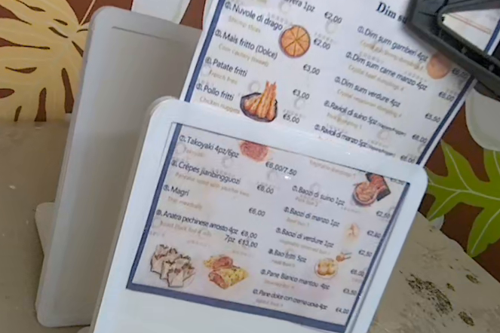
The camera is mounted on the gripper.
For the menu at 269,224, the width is 89 mm.
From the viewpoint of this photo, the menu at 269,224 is 272 mm away.
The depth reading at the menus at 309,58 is 252 mm.
